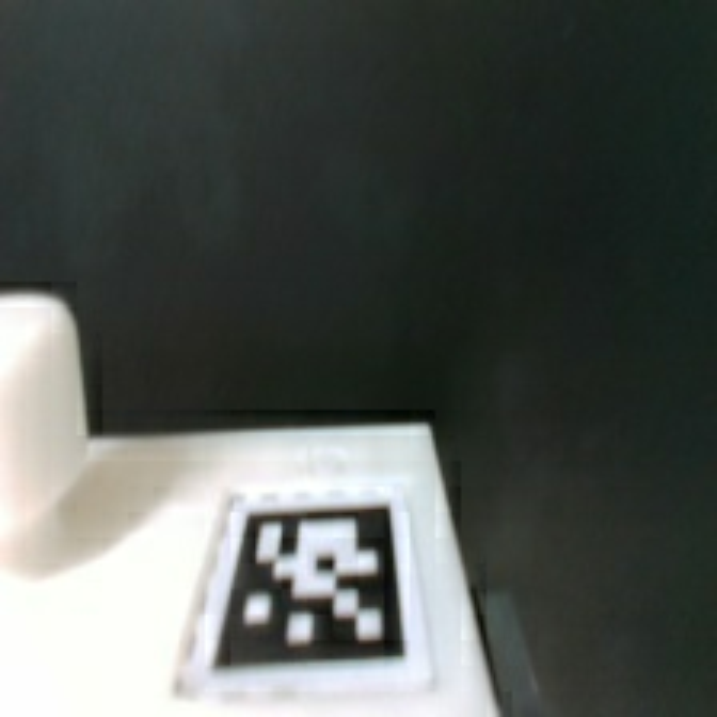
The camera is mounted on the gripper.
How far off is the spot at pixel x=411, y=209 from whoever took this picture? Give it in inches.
Somewhere near 3.9 in.
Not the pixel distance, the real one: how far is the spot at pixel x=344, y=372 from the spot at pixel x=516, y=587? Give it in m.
Somewhere around 0.046 m.
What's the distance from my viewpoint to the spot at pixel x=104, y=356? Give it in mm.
About 103 mm from the camera.
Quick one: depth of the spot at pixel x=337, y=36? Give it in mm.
It's 94 mm away.
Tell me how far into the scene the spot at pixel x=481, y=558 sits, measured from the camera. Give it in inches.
4.3 in, roughly.
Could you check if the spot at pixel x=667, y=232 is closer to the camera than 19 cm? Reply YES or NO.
YES
